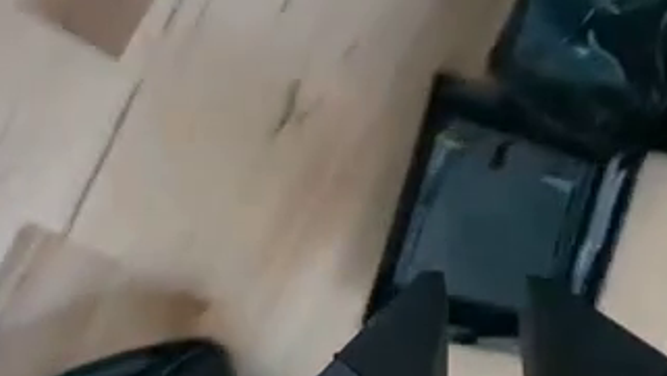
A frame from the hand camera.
The camera's distance to the surface at [229, 329] comes out to seventeen centimetres.
The actual distance between the surface at [258, 158] and the surface at [107, 217] is close to four centimetres.
The estimated distance from the surface at [485, 341] to the surface at [516, 320] is one centimetre.
The surface at [152, 231] has a depth from the camera of sixteen centimetres.
The direct distance between the surface at [152, 231] and the surface at [229, 329] works out to three centimetres.
In this image, the depth of the surface at [609, 221] is roughly eighteen centimetres.
In camera coordinates, the surface at [107, 217] has a depth of sixteen centimetres.
